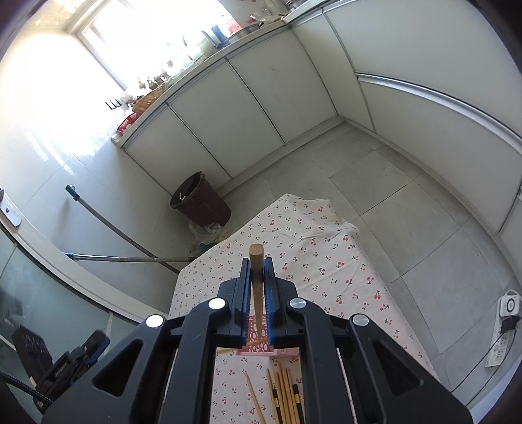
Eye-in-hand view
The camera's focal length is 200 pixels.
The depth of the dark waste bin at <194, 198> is 100.3 centimetres.
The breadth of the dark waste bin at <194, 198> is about 21.8 centimetres.
